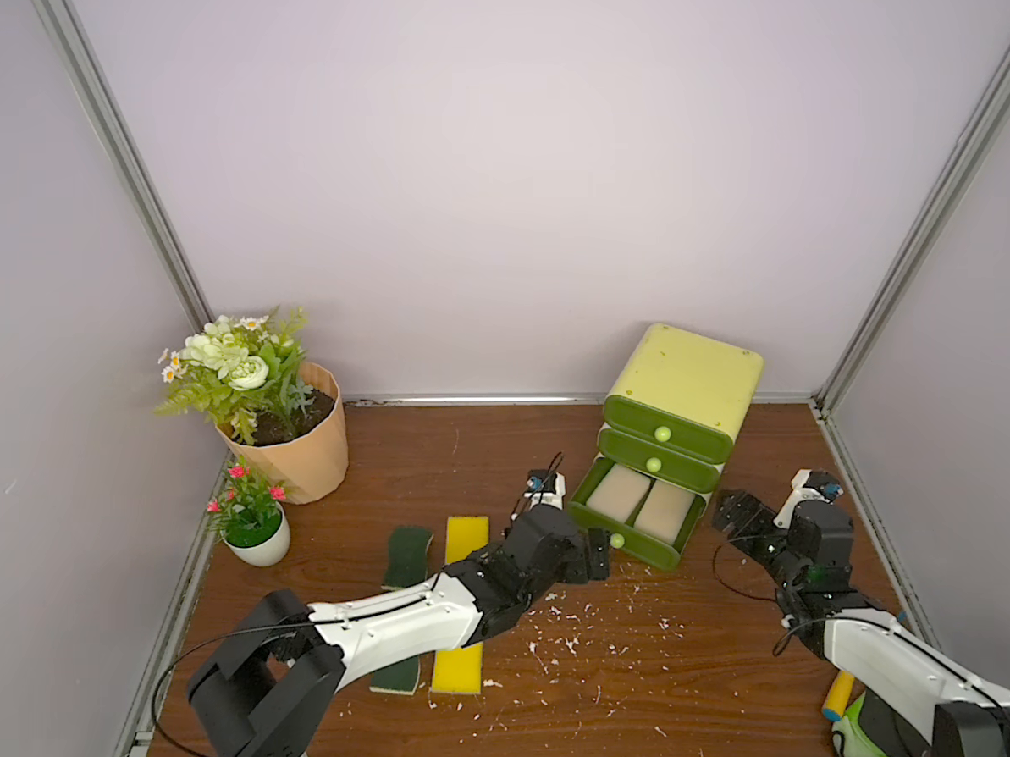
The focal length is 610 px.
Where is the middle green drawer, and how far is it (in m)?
(626, 448), 0.974 m
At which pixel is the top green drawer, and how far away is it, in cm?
(654, 424), 92.5 cm
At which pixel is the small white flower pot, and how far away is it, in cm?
(271, 551), 94.9 cm
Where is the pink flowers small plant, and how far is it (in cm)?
(250, 511), 95.5 cm
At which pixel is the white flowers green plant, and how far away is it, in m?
(247, 373), 0.843 m
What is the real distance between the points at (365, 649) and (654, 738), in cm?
51.2
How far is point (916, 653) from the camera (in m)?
0.537
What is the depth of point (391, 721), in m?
0.848
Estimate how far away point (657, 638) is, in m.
0.921
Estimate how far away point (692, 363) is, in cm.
99.6
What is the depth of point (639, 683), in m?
0.876
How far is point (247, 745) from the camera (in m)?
0.456
